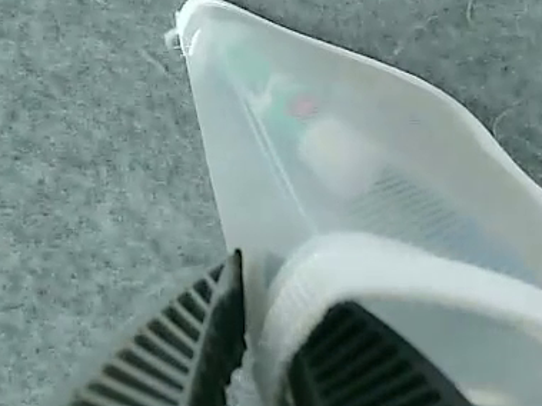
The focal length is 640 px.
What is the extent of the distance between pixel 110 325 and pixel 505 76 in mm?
203

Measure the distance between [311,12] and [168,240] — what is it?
0.396ft

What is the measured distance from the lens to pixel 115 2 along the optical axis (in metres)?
0.285

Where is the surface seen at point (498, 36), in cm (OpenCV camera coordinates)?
(10.3, -7.6, 28.7)

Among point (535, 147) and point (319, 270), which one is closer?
point (319, 270)

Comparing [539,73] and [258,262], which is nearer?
[258,262]

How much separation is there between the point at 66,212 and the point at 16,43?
0.075 metres

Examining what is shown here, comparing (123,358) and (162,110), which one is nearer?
(123,358)

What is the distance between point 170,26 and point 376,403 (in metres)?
0.229

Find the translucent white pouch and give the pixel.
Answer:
[432, 200]

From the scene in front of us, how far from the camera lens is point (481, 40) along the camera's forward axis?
28.7 cm

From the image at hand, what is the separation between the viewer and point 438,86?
291 millimetres

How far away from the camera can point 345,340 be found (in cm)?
10.1

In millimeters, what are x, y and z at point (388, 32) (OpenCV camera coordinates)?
(53, -78, 290)

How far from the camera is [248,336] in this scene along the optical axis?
126 millimetres

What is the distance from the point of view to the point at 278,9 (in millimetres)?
293

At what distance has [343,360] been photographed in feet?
0.320

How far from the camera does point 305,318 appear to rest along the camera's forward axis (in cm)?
10.7
